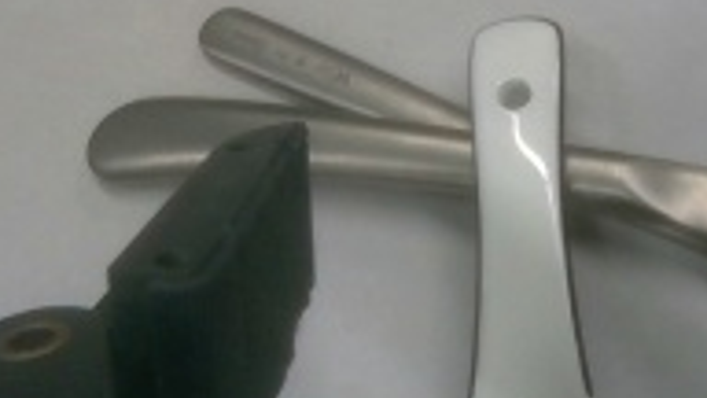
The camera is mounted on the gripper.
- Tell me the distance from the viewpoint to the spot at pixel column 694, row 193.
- 128 mm
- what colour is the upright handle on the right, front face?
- Its front face is white.
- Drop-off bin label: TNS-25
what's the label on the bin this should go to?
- TNS-25
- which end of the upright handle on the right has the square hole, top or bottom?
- Top, but the hole is round.
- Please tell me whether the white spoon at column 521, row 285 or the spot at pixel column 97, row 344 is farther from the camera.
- the white spoon at column 521, row 285
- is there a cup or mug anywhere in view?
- No, there's no cup or mug in view.
